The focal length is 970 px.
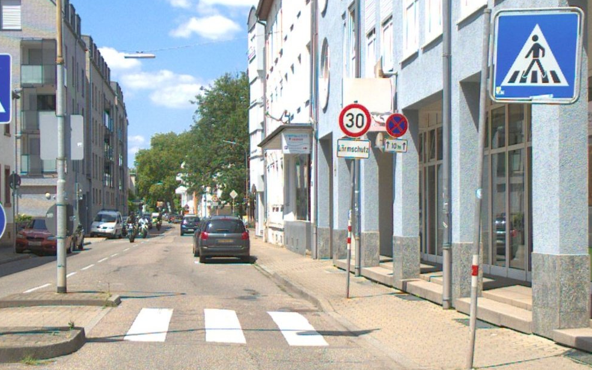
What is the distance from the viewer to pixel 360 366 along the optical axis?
406 inches

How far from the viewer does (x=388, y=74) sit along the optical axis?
19353mm

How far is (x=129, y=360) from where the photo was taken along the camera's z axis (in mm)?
10271

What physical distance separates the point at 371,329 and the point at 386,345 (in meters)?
1.73

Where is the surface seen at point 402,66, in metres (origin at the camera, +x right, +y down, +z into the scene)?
(2.07, -2.19, 19.09)

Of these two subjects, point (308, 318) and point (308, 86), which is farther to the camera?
point (308, 86)

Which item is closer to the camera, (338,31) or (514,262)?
(514,262)

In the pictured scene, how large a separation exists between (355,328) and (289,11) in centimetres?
2629

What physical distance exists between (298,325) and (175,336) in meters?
2.23

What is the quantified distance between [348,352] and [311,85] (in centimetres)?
2059

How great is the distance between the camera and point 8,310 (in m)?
15.4

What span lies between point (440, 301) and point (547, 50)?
7524 millimetres

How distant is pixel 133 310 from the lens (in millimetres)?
15397

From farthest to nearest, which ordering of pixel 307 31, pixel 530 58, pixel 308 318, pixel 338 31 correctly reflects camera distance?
1. pixel 307 31
2. pixel 338 31
3. pixel 308 318
4. pixel 530 58

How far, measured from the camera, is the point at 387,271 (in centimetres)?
2104

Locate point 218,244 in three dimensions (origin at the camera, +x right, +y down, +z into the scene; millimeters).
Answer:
(-2524, 1854, 31432)

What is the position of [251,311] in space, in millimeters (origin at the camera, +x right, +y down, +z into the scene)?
(-729, 1966, 15759)

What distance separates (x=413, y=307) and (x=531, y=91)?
7392mm

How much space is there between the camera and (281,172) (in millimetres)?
43092

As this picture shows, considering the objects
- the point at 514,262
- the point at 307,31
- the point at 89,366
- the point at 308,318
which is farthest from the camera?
the point at 307,31

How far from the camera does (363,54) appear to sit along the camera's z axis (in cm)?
2326

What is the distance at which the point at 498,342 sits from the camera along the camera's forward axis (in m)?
11.5

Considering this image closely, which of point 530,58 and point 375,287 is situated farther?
point 375,287
